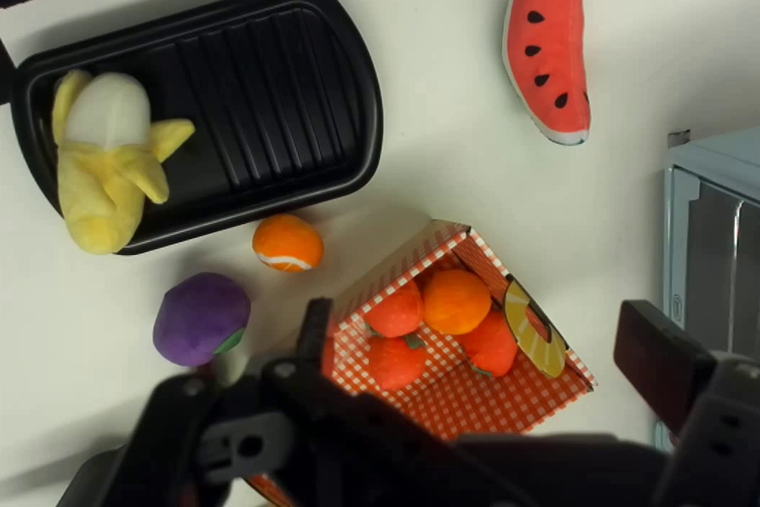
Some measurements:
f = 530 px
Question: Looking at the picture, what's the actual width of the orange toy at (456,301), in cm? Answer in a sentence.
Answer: The orange toy at (456,301) is approximately 5.7 cm in width.

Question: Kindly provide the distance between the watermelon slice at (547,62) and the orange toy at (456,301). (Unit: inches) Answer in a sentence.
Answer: The actual distance between the watermelon slice at (547,62) and the orange toy at (456,301) is close to 7.6 in.

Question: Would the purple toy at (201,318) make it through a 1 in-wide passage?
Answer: no

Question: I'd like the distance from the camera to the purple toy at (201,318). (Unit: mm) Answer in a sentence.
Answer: From the viewpoint of this photo, the purple toy at (201,318) is 406 mm away.

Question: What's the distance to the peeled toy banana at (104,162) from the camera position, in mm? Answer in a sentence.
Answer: Along the camera's viewing axis, the peeled toy banana at (104,162) is 358 mm out.

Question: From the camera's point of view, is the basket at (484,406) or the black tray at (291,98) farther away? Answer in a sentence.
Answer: Comparing the black tray at (291,98) with the basket at (484,406), the object at greater depth is the basket.

